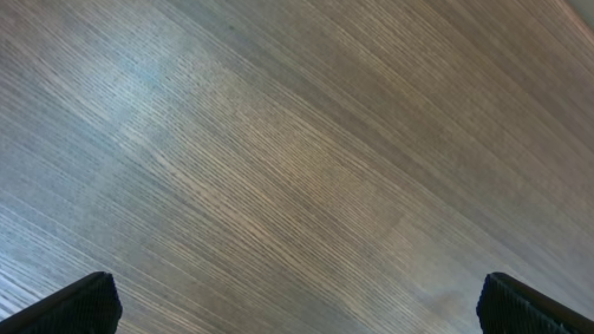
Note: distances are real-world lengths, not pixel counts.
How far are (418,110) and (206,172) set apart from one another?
0.20 m

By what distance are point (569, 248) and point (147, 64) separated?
44.2cm

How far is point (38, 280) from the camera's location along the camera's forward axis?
284 millimetres

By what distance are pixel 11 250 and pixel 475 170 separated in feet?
1.28

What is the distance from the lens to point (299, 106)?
32.4cm

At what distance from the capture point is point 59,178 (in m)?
0.28

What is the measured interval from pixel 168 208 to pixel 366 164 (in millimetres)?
170

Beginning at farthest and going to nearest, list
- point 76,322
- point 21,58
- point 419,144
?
point 419,144 > point 21,58 > point 76,322

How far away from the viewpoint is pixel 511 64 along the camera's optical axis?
0.37 m

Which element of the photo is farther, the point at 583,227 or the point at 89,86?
the point at 583,227

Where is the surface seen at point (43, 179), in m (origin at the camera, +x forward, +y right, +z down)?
(0.282, -0.186, 0.009)

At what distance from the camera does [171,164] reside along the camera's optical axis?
30.2 centimetres

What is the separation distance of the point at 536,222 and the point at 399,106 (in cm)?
18.9

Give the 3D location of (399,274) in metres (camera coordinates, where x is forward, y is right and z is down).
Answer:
(0.349, 0.093, 0.097)

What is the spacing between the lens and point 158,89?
298 millimetres

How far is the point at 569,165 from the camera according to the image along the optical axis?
0.39 meters

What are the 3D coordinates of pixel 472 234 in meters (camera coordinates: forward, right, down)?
(0.365, 0.168, 0.064)

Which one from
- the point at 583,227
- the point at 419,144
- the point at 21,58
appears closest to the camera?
the point at 21,58

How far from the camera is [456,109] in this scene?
0.36 m

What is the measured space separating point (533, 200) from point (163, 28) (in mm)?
378

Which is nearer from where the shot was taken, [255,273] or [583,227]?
[255,273]

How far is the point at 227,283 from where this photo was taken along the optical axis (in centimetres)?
31.4
